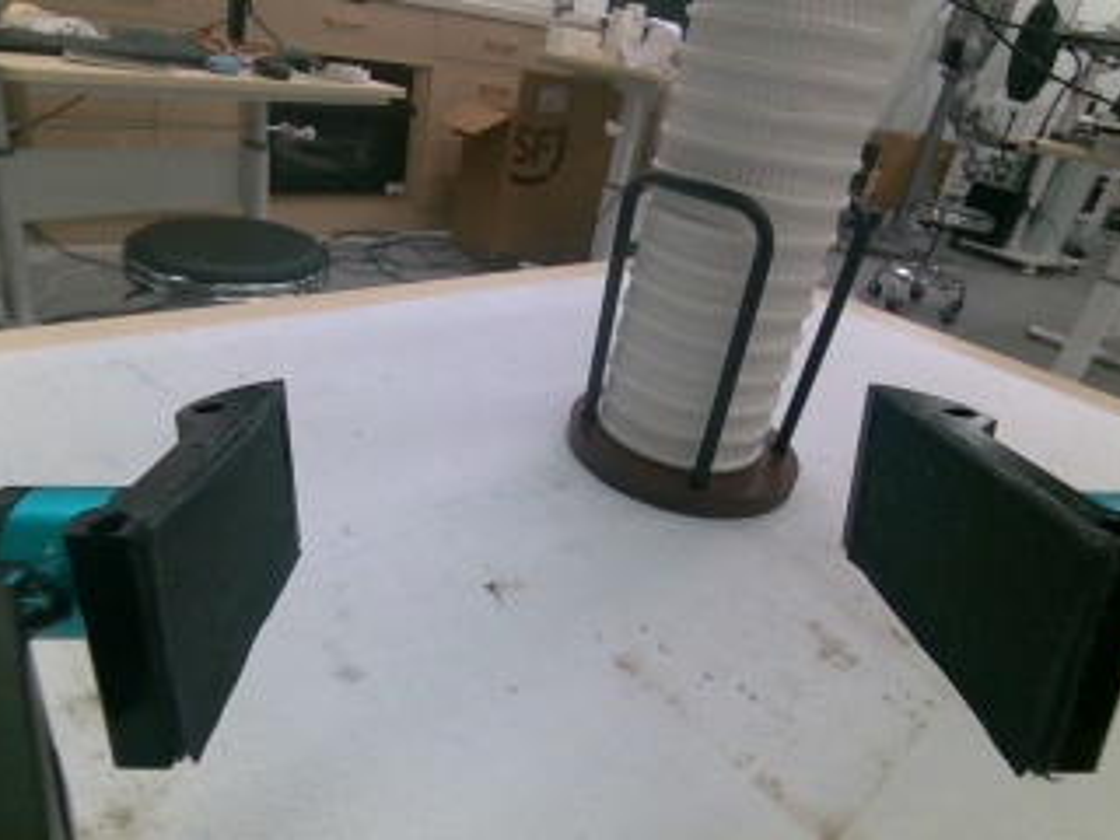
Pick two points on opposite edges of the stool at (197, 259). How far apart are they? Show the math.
Physical size ≈ 29.6 cm
Endpoints: (124, 259), (327, 259)
Size in the image = 327 - 124 = 203 px
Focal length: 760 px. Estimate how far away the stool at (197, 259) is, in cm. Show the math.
Depth = focal length * physical size / size in the image = 760 * 29.6 / 203 = 110.8 cm
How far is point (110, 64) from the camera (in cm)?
124.0
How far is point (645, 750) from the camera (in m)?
0.207
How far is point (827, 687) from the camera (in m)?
0.239
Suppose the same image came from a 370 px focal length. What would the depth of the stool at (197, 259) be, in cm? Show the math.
Depth = focal length * physical size / size in the image = 370 * 29.6 / 203 = 54.0 cm
